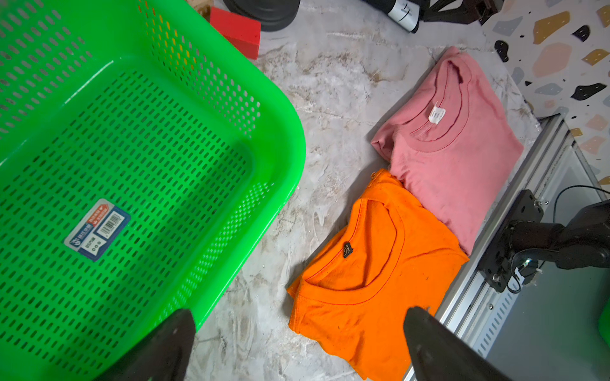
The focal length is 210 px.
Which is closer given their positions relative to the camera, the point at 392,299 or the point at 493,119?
the point at 392,299

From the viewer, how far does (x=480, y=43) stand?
16.67 inches

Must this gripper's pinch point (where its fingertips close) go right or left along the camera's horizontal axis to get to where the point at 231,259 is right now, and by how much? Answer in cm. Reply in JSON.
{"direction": "left", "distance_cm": 5.8}

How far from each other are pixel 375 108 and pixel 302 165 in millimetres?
210

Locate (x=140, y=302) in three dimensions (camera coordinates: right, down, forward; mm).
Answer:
(-177, 109, 234)

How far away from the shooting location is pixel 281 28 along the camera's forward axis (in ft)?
0.97

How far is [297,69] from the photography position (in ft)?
1.00

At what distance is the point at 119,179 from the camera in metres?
0.23

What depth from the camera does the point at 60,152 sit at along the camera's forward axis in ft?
0.72

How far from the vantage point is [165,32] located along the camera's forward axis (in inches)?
7.72

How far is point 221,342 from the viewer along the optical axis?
0.846 feet

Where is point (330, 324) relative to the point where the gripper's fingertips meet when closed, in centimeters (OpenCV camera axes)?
(3.9, 10.8, 18.7)

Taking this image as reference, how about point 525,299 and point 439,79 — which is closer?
point 439,79

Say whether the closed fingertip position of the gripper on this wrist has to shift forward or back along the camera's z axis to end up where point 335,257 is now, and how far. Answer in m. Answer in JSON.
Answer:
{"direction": "forward", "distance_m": 0.198}

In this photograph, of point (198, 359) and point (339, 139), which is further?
point (339, 139)

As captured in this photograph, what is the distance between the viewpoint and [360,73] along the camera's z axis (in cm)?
33.7

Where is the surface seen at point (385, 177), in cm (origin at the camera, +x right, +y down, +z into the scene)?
(12.2, -2.6, 31.1)

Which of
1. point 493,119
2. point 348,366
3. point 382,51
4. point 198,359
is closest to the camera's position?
point 198,359

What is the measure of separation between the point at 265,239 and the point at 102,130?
0.21 metres

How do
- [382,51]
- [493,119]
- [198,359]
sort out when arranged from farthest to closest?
[493,119] → [382,51] → [198,359]

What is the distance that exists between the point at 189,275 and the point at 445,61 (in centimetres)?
49.5

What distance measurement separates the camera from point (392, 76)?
0.35 meters

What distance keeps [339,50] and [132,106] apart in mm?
288

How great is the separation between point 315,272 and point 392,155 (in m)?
0.19

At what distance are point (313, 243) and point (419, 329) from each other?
0.711 ft

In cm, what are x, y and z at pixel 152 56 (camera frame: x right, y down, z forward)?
(-16.4, -14.4, 23.5)

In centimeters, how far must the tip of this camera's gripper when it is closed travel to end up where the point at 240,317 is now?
20.8
